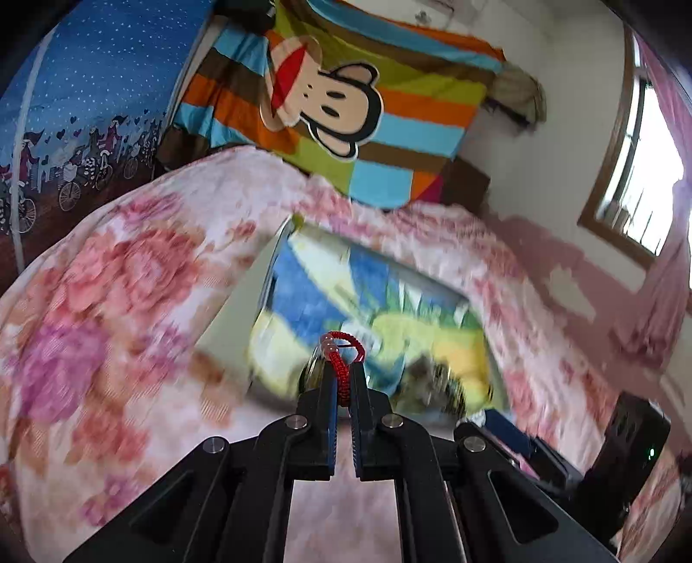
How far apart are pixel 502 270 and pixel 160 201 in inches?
50.37

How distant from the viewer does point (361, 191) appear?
1115mm

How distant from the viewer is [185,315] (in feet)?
0.75

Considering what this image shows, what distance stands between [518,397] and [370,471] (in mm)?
407

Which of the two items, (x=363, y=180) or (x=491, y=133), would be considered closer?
(x=363, y=180)

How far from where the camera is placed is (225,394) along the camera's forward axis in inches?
7.60

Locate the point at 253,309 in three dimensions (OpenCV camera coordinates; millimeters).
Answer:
(-91, 8, 266)

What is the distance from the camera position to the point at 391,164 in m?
1.19

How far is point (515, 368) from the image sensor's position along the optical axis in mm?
417

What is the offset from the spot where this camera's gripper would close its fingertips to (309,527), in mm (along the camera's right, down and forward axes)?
(-24, 134, 15)

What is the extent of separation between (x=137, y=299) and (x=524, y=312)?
1.05 m

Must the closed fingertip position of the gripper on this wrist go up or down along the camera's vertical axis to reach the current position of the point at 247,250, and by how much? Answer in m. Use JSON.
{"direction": "up", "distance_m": 0.099}

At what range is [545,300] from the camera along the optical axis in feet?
3.47

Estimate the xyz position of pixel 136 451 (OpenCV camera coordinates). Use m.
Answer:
(-0.137, 0.099, 0.116)

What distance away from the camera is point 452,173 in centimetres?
149.7

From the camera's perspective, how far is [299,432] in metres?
0.07

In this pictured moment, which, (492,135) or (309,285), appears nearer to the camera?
(309,285)

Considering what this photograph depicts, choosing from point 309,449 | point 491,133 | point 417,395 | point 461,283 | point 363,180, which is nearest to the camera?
point 309,449

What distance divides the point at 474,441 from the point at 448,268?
79.1cm

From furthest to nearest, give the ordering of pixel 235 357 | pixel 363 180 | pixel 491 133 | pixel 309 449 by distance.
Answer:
1. pixel 491 133
2. pixel 363 180
3. pixel 235 357
4. pixel 309 449

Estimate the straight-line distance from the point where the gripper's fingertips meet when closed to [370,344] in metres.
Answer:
0.18

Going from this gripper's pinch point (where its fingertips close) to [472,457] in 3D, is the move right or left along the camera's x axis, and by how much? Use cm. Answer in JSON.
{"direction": "right", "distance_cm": 3.7}

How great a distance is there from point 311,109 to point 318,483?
1.41m

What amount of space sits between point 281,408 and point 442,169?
140.5 centimetres

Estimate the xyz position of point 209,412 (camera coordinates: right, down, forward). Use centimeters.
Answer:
(-10.2, 8.4, 17.4)

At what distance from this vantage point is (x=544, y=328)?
0.74 m

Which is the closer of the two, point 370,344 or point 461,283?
point 370,344
